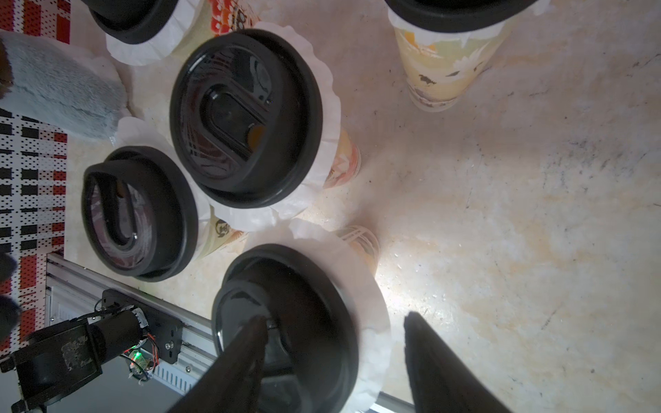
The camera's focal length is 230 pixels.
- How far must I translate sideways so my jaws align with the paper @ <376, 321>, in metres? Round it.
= 0.02 to the right
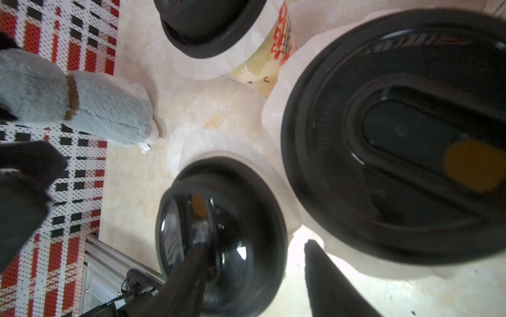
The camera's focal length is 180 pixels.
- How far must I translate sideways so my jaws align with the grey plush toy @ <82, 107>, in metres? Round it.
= 0.31 to the left
